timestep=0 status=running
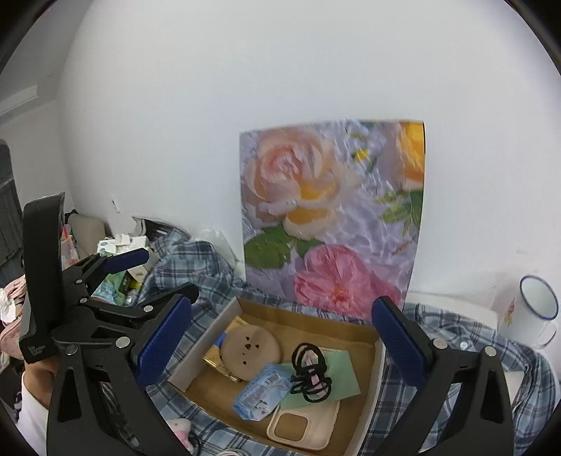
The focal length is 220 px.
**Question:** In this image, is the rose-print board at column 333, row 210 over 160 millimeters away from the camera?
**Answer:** Yes.

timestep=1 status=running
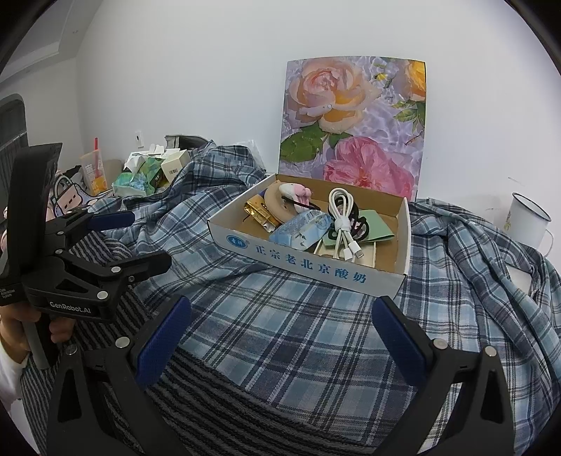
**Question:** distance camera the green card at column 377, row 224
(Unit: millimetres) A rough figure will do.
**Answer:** 271

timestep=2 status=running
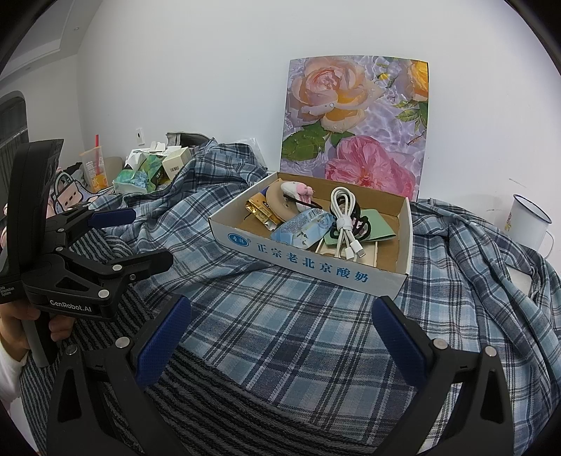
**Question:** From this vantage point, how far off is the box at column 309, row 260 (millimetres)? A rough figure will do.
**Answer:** 215

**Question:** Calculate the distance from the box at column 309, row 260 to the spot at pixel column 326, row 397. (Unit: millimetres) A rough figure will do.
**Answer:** 132

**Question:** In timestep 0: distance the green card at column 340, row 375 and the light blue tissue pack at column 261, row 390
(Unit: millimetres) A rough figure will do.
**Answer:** 97

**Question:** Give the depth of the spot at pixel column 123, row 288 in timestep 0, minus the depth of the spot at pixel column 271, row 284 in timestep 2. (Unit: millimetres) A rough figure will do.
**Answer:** 169

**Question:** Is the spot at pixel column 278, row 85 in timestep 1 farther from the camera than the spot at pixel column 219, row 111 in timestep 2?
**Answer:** No.

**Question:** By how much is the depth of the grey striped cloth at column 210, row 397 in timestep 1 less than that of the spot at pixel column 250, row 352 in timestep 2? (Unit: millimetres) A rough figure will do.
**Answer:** 46

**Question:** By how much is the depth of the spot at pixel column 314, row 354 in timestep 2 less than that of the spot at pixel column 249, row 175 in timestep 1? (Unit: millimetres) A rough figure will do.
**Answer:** 266

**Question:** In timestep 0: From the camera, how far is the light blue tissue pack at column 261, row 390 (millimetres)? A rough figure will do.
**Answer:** 199

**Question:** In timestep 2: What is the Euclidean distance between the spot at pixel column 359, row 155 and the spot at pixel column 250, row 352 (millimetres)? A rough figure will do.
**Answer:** 363

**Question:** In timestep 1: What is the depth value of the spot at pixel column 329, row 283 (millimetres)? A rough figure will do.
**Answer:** 221

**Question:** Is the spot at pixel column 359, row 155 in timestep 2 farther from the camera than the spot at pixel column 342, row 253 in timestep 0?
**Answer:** Yes.

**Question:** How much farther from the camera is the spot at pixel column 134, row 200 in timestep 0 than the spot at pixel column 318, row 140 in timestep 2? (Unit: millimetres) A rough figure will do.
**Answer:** 275

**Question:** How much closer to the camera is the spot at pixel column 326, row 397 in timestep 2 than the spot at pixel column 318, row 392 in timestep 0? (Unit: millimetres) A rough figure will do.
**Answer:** 68

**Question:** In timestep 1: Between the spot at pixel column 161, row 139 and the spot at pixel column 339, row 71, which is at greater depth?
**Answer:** spot at pixel column 161, row 139

